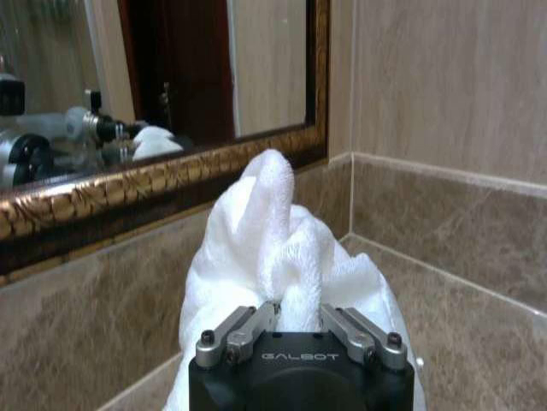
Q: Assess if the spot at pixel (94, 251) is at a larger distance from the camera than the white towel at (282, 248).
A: Yes.
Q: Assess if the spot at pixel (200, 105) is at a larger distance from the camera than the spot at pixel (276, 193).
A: Yes.
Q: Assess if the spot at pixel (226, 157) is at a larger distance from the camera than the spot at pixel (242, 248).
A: Yes.
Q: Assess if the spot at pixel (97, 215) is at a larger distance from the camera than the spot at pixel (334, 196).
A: No.
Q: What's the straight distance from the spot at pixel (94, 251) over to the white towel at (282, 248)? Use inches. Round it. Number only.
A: 7
